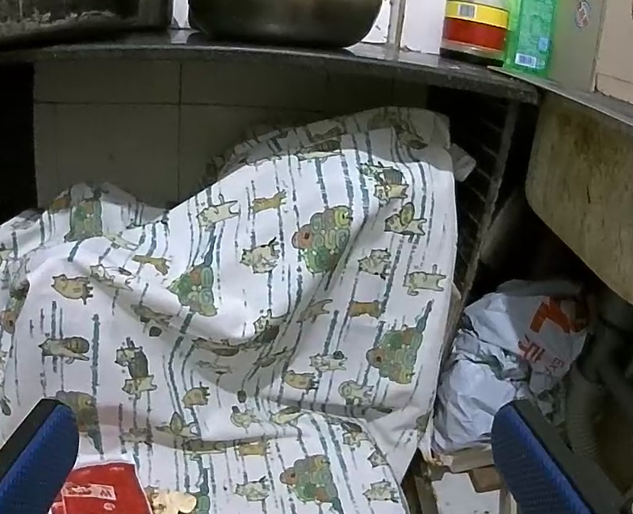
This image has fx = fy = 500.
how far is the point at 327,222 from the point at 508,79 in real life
approx. 27.6 cm
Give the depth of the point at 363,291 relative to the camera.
approx. 59.1 cm
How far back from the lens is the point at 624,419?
approx. 56.7 cm
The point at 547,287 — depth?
approx. 69.2 cm
